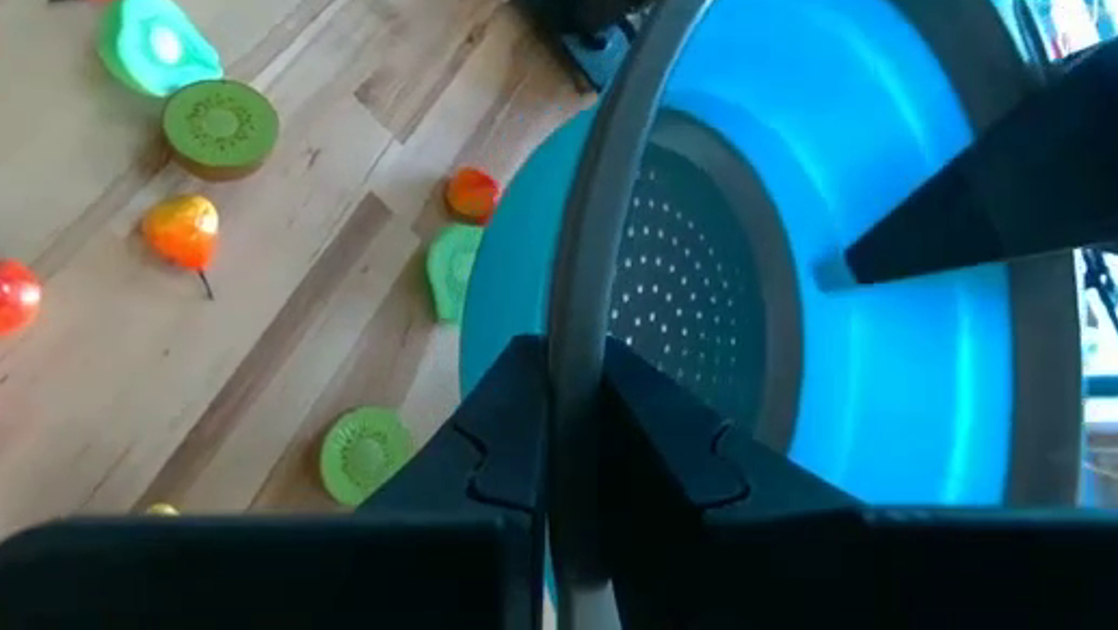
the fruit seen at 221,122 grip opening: 49 mm
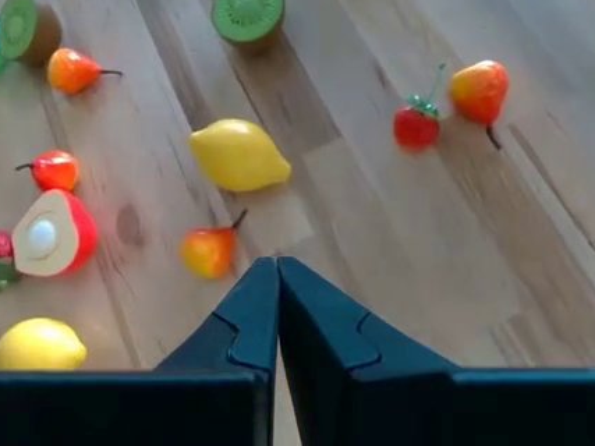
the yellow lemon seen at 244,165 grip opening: 44 mm
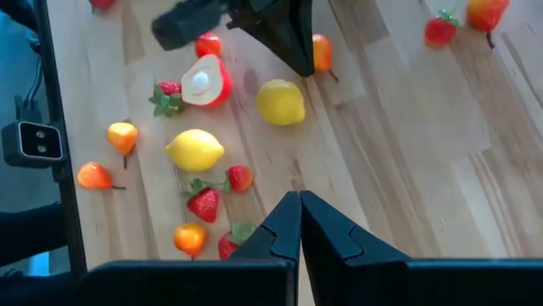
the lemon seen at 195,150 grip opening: 45 mm
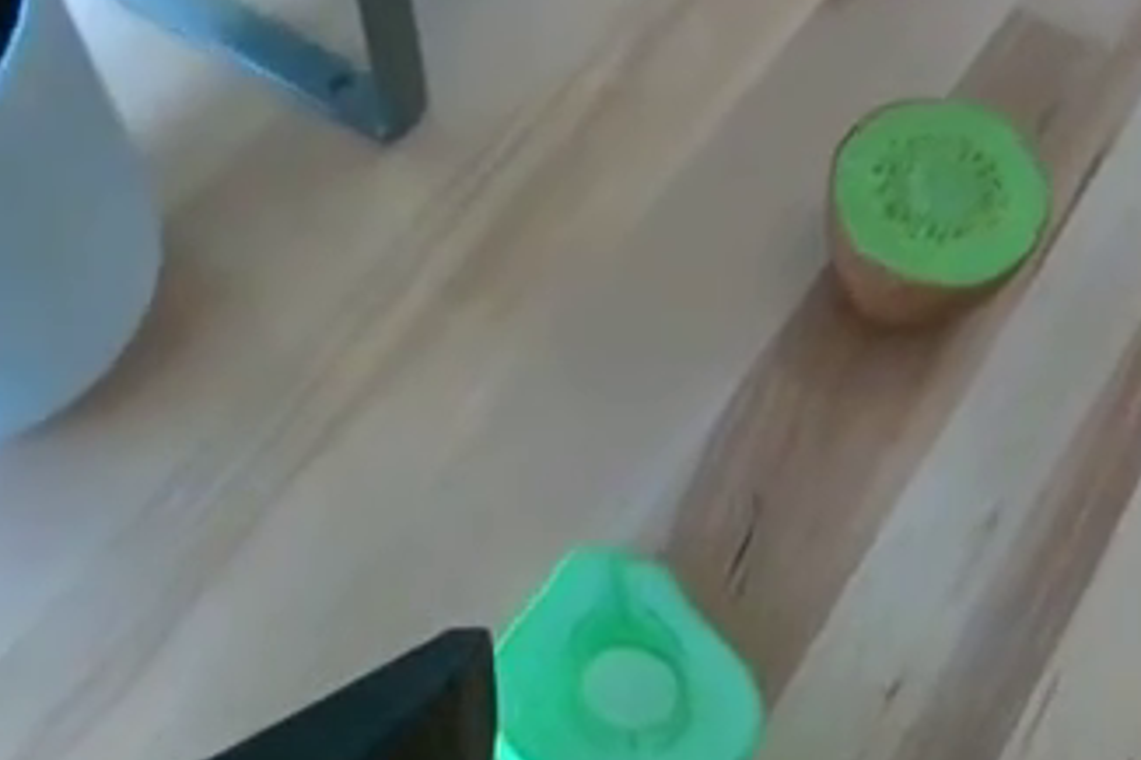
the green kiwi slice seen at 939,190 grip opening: 47 mm
